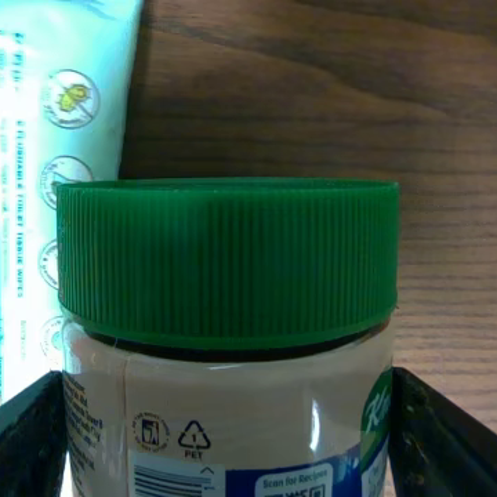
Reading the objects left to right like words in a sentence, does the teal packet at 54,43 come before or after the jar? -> before
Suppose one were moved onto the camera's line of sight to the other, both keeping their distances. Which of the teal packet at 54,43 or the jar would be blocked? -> the teal packet
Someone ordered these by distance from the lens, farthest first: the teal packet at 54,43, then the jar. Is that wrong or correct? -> correct
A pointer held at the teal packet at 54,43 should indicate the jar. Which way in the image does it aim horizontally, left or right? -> right
